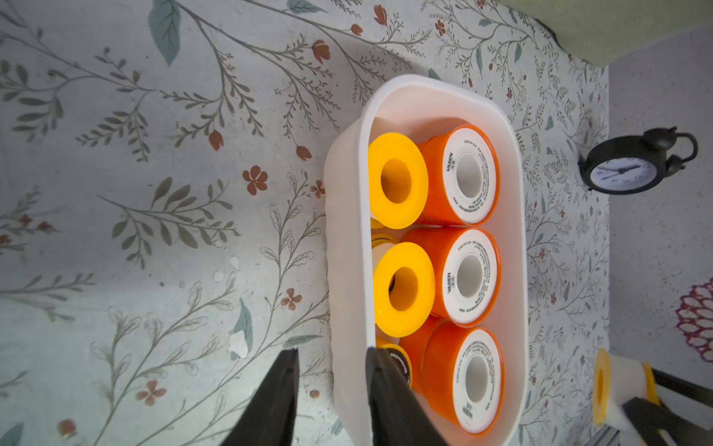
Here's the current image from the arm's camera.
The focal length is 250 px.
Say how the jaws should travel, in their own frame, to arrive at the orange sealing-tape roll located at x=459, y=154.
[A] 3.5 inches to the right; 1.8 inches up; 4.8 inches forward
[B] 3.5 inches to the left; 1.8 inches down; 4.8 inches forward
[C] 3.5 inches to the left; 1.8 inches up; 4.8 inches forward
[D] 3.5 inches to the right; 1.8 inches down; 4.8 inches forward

A

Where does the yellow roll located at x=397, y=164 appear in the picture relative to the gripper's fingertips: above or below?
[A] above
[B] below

A

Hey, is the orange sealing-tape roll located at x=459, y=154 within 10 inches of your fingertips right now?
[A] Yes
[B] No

A

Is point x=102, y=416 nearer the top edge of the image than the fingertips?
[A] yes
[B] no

B

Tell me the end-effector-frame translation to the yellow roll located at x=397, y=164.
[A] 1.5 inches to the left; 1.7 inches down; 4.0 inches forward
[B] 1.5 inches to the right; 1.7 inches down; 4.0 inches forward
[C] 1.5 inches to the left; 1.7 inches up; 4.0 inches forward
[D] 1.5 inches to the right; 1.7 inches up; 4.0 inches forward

D

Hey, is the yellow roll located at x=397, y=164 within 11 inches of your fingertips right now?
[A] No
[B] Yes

B

